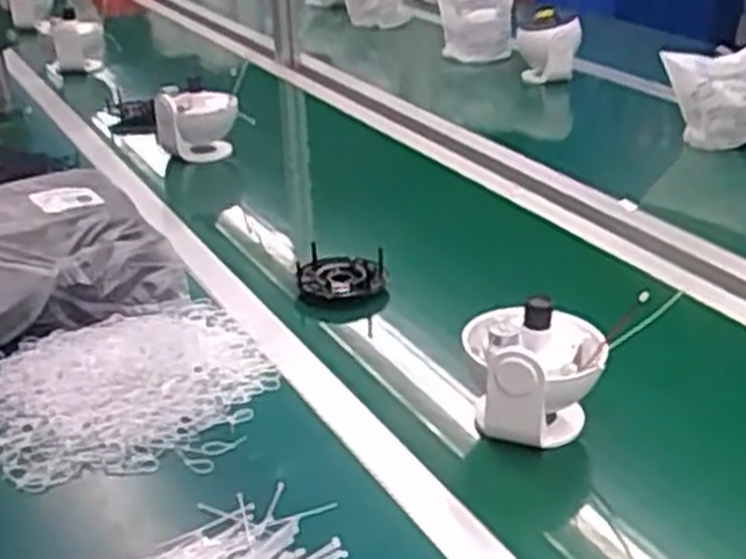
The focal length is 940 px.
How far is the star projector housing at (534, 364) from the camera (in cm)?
78.7
